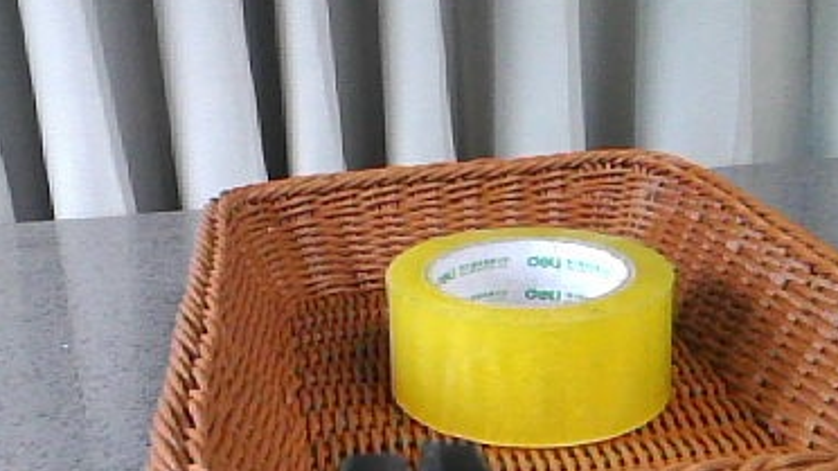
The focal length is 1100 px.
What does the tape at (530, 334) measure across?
Around 4.1 inches across.

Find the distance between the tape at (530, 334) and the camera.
Estimated at 14.9 inches.

